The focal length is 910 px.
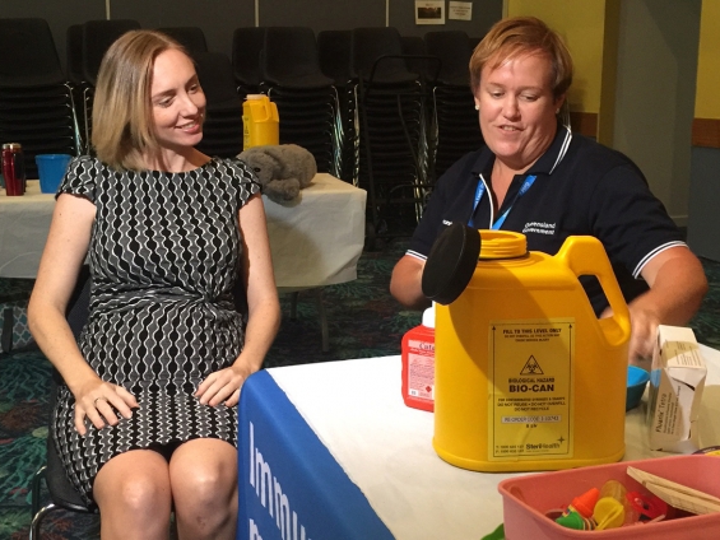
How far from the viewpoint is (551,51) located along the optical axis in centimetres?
158

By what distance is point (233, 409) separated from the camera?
164 centimetres

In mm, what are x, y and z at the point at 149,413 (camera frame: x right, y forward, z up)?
(-367, 1590, -250)

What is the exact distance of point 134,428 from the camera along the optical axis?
155 cm

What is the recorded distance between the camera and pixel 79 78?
18.4 ft

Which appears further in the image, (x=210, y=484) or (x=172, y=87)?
(x=172, y=87)

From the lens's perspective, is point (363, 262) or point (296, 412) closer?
point (296, 412)

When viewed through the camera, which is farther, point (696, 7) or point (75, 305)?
point (696, 7)

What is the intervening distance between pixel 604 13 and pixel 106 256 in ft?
16.5

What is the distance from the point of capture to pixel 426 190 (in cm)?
604

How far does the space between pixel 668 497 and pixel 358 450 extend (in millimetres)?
385

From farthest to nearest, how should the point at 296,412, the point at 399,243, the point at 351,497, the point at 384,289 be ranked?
the point at 399,243
the point at 384,289
the point at 296,412
the point at 351,497

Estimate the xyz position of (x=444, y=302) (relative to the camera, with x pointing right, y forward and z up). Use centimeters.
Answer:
(8, 85, -3)

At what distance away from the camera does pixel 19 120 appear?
519cm

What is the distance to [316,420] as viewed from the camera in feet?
3.55

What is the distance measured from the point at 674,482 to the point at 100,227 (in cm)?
135

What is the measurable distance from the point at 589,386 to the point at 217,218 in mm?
1116

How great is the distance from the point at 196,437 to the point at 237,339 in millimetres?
315

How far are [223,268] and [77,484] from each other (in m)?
0.52

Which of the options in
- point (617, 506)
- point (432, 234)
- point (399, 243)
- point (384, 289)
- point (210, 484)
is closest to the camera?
point (617, 506)

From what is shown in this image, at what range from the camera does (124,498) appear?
1427 millimetres

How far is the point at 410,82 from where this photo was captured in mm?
5786

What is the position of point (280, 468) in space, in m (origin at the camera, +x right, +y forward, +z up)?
(-0.09, 1.06, -0.23)
